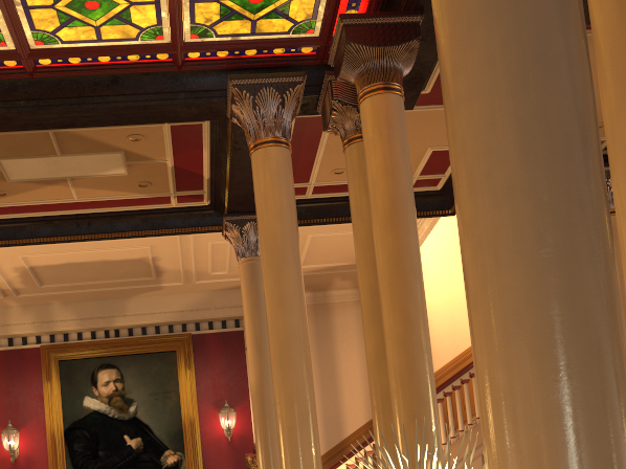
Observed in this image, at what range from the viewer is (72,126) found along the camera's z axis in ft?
28.6

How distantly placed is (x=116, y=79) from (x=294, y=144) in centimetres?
245

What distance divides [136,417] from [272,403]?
17.4 ft

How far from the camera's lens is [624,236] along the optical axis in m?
3.17

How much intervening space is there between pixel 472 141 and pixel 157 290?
44.2ft

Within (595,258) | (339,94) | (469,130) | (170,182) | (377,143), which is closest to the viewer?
(595,258)

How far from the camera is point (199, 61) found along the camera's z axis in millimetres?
8490

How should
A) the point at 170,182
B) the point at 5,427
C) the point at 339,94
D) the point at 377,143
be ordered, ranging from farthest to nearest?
the point at 5,427 → the point at 170,182 → the point at 339,94 → the point at 377,143

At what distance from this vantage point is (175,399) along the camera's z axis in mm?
15371

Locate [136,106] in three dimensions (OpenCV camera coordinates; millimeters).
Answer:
(-1569, -1083, 8500)

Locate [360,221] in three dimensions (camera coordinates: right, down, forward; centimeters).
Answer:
(40, -10, 811)

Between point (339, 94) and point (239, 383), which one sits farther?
point (239, 383)

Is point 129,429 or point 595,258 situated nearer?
point 595,258

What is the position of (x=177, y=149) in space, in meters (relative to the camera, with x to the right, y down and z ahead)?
(-1.45, -0.86, 10.13)

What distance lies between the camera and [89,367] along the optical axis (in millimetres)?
15389

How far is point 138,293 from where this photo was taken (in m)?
15.3

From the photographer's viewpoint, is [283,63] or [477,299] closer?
[477,299]

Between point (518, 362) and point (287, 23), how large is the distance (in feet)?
21.2

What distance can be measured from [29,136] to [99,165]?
970mm

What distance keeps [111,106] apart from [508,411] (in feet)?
22.9

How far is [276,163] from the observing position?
8.15 m

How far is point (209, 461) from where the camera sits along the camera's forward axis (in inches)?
594

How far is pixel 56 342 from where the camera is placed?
1547 centimetres
